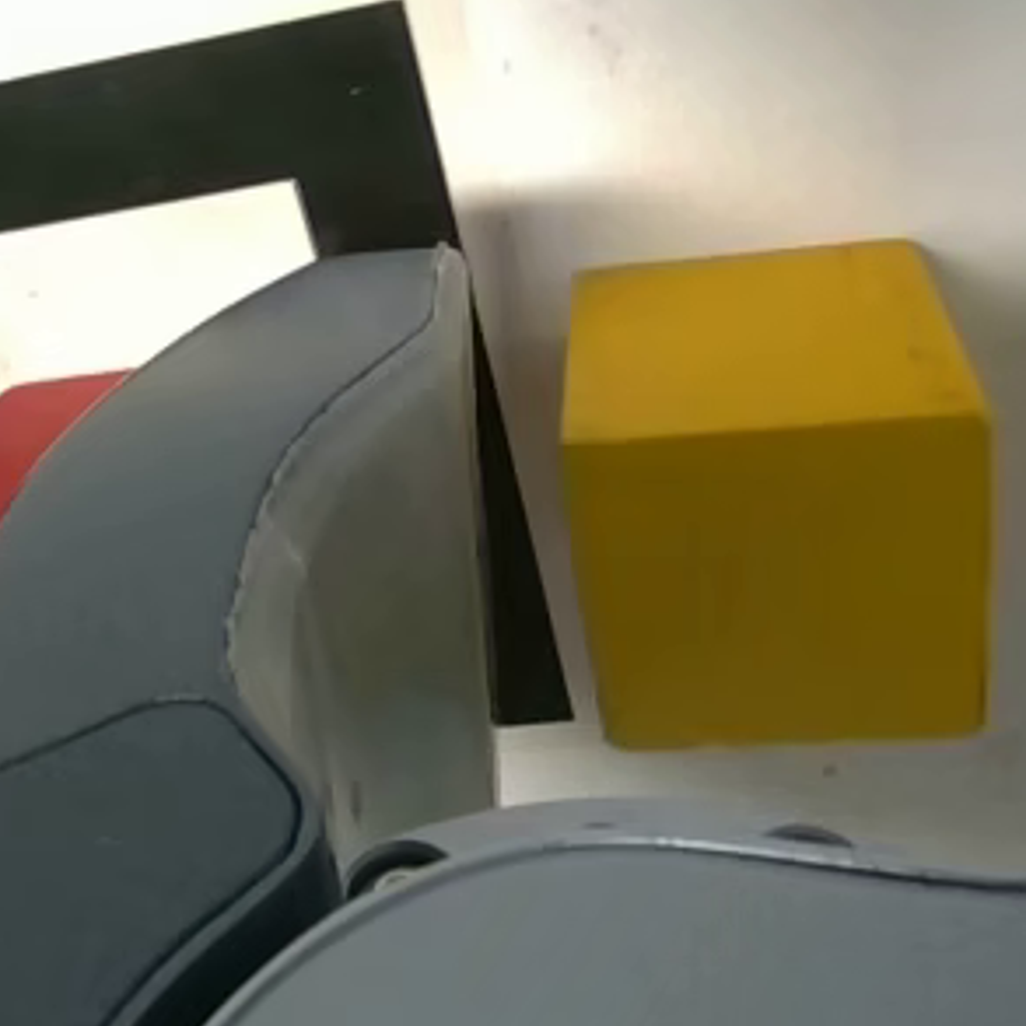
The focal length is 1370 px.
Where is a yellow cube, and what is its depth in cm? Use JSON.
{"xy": [775, 488], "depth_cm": 12.6}
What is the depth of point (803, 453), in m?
0.12
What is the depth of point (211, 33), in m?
0.16
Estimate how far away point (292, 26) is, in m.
0.16
